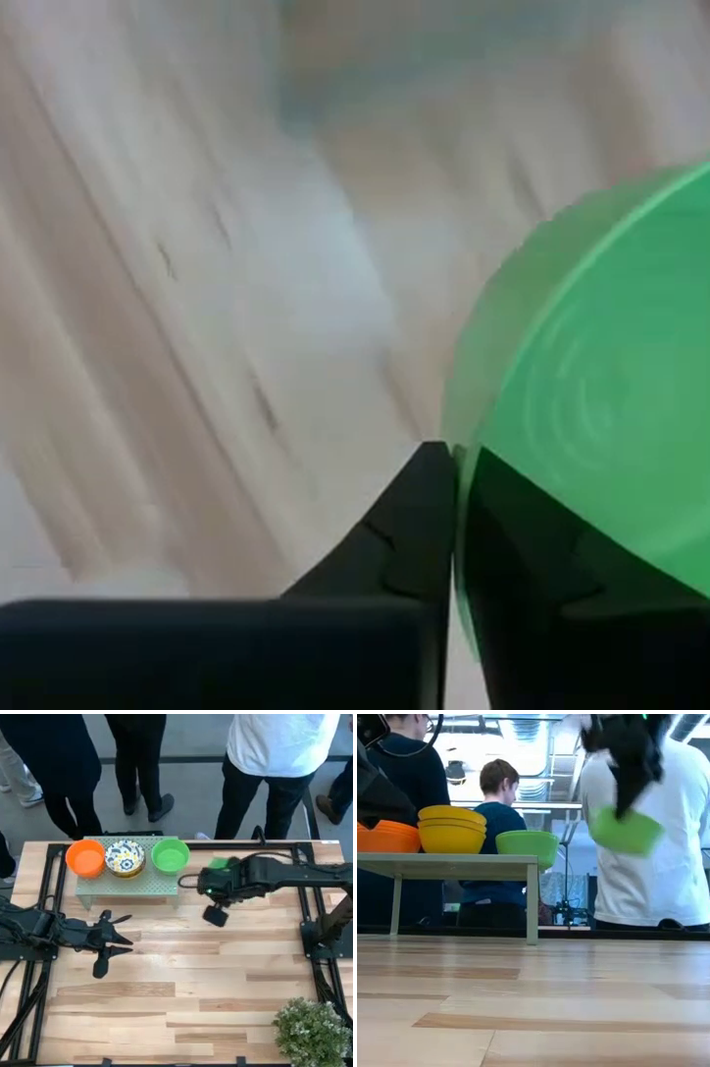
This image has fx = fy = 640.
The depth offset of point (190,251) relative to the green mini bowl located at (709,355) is 12.8 centimetres.
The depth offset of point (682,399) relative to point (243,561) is -13.0 centimetres.
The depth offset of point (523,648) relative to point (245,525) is -20.8 centimetres.
